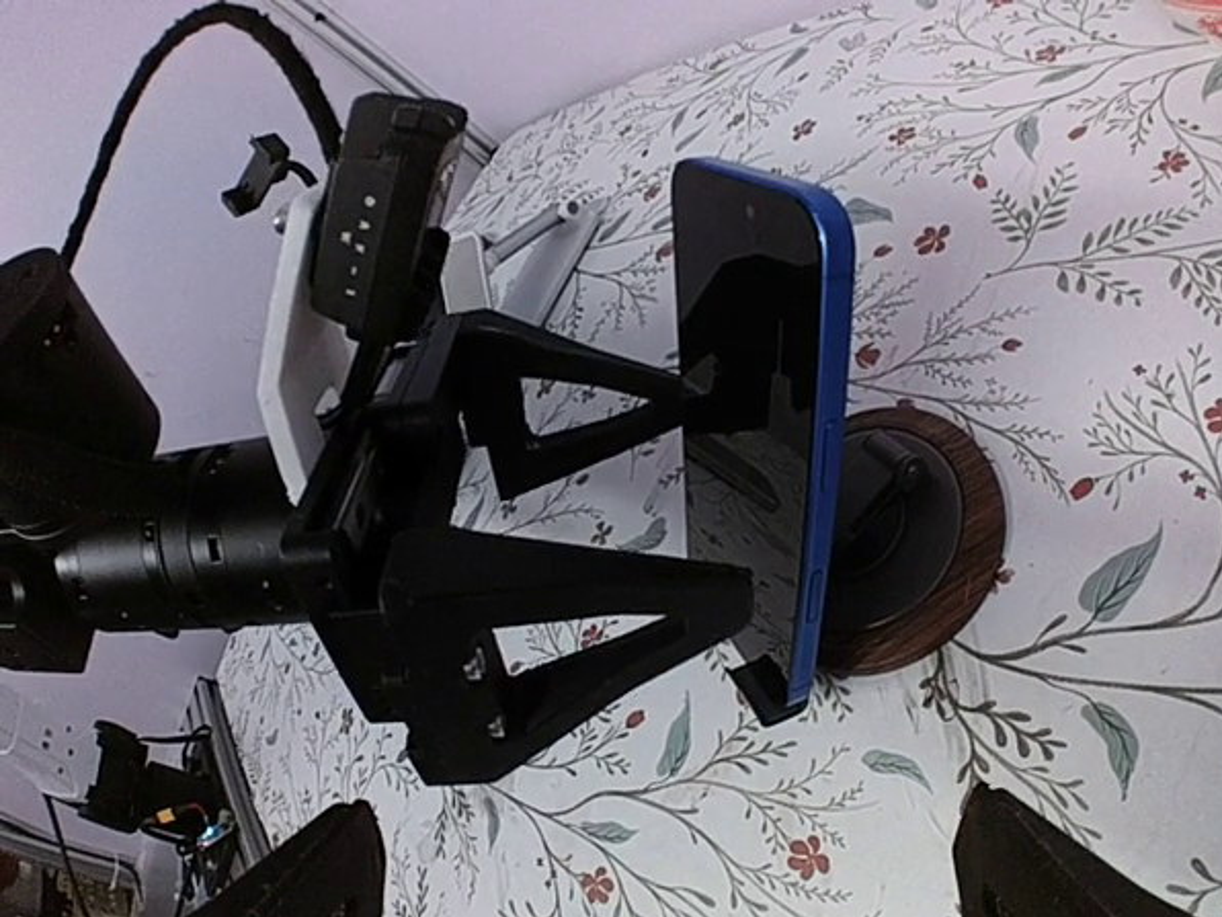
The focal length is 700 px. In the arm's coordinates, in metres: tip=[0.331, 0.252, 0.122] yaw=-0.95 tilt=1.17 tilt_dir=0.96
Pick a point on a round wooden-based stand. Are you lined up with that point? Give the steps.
Round wooden-based stand: pixel (933, 554)
Where the gripper would land if lowered straight down: (927, 857)
Error right in the picture ≈ 0.021 m
Error up in the picture ≈ 0.086 m
Picture right, in the arm's axes = (cos(yaw), sin(yaw)) = (cos(-0.95), sin(-0.95)) = (0.582, -0.813)
Picture up, in the arm's axes = (-sin(yaw), cos(yaw)) = (0.813, 0.582)
Move = error right × picture right + error up × picture up = 0.021 × (0.582, -0.813) + 0.086 × (0.813, 0.582) = (0.082, 0.033) m
Target = tip + move = (0.331, 0.252) + (0.082, 0.033) = (0.413, 0.285) m
Length of the move = √(0.082² + 0.033²) = 0.088 m
Lined up (within 0.02 m)? 0.088 ≥ 0.02, so no
